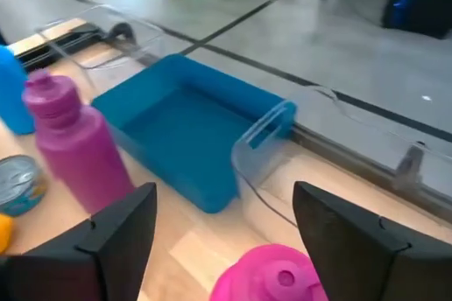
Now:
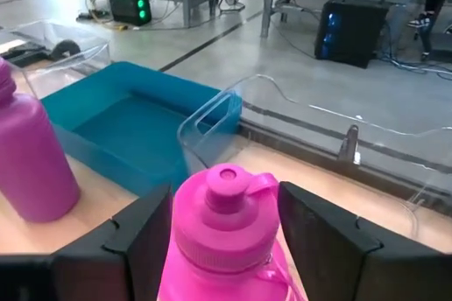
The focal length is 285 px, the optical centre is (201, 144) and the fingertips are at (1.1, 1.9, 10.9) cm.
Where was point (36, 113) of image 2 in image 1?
[99, 127]
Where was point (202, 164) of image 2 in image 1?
[249, 187]
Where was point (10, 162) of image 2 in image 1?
[78, 170]
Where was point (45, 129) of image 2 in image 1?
[106, 139]
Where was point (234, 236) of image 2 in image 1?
out of view
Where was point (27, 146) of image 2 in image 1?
[91, 156]
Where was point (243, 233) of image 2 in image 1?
out of view
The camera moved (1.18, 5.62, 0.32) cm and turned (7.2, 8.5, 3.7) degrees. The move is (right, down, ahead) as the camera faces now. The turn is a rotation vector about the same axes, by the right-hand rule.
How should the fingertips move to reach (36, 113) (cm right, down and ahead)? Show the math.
Same point in image 1: (99, 127)
Lens distortion: small
Without the rotation = (99, 127) rotated by (-7.2, -8.5, -3.7) degrees = (48, 171)
Disparity in y = 171 - 113 = 58 px
Pixels from centre = 171 - 144 = 27 px
Depth = (focal length * move down - pixels from centre * move ahead) / disparity = (285 * 5.62 - 27 * 0.32) / 58 = (1601.7 - 8.64) / 58 = 1593.06 / 58 = 27.5 cm
Right of the camera ~ -16.2 cm
Down from the camera ~ -3.1 cm
Offset = (right, down, depth) - fingertips = (-16.2, -3.1, 27.5) - (1.1, 1.9, 10.9) = (-17.3, -5.0, 16.6) cm
Between the fingers? no
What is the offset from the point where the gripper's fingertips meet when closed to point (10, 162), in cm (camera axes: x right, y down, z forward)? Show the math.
Same point in image 1: (78, 170)
Lens distortion: small
Without the rotation = (78, 170) rotated by (-7.2, -8.5, -3.7) degrees = (24, 221)
Disparity in y = 221 - 162 = 59 px
Pixels from centre = 221 - 144 = 77 px
Depth = (focal length * move down - pixels from centre * move ahead) / disparity = (285 * 5.62 - 77 * 0.32) / 59 = (1601.7 - 24.64) / 59 = 1577.06 / 59 = 26.7 cm
Right of the camera = (x - centre x) * depth / focal length = (10 - 201) * 26.7 / 285 = -17.9 cm
Down from the camera = (y - centre y) * depth / focal length = (162 - 144) * 26.7 / 285 = 1.7 cm
Offset = (right, down, depth) - fingertips = (-17.9, 1.7, 26.7) - (1.1, 1.9, 10.9) = (-19.0, -0.2, 15.8) cm
Between the fingers? no
